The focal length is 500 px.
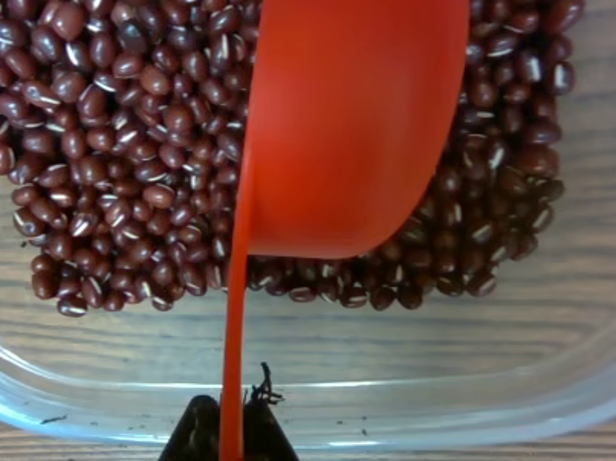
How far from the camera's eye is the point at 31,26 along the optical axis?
0.335ft

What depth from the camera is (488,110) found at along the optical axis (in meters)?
0.122

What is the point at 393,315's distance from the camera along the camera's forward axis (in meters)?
0.174

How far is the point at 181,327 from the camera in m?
0.176

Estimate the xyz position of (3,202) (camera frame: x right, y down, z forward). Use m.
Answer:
(-0.105, -0.010, 0.159)

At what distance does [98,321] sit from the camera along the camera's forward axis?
17.6 cm

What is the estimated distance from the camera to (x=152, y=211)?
0.391 ft

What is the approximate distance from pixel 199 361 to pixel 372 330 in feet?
0.211

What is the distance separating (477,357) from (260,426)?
123 millimetres

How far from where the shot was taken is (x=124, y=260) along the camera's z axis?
0.402 ft

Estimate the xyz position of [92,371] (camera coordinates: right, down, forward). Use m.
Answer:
(-0.085, 0.056, 0.184)

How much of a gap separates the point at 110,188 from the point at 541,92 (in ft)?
0.332

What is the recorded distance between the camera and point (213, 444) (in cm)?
7.0

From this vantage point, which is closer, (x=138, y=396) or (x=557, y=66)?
(x=557, y=66)

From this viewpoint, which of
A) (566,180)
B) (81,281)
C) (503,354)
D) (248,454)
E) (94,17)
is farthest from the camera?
(503,354)

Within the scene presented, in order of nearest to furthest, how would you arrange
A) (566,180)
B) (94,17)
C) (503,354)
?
(94,17) < (566,180) < (503,354)

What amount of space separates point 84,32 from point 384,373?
0.145 meters

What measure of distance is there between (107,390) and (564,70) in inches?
7.11

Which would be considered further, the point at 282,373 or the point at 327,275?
the point at 282,373

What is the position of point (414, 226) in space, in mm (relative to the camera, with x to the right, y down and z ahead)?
(25, -1, 124)

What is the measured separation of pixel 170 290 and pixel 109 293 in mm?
16

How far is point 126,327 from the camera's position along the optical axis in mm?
177

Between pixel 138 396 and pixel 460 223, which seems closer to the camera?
pixel 460 223
